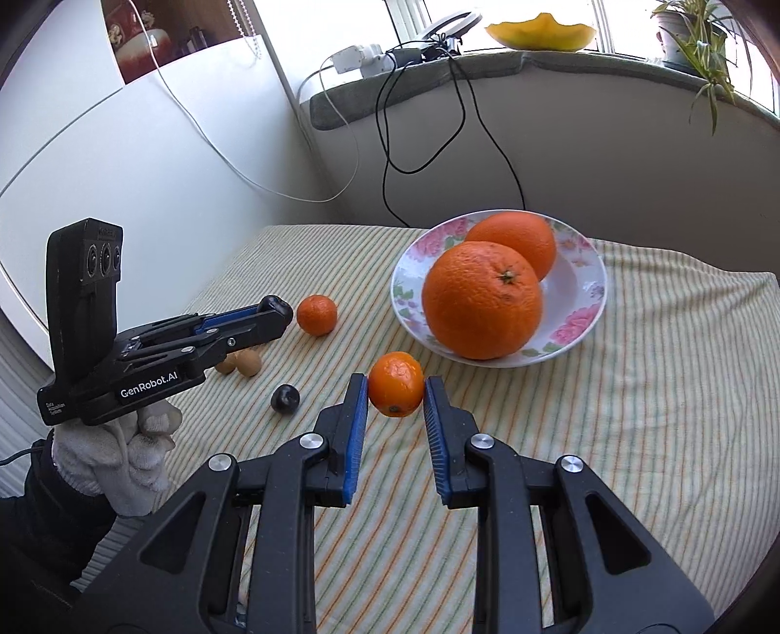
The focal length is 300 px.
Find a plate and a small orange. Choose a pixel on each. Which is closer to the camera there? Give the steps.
Plate: at (580, 273), depth ≈ 20.8 cm
Small orange: at (396, 384), depth ≈ 11.3 cm
Compare the depths: 11.3 < 20.8
Closer to the camera: small orange
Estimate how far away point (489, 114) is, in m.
0.371
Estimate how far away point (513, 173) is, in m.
0.428
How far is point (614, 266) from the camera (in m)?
0.226
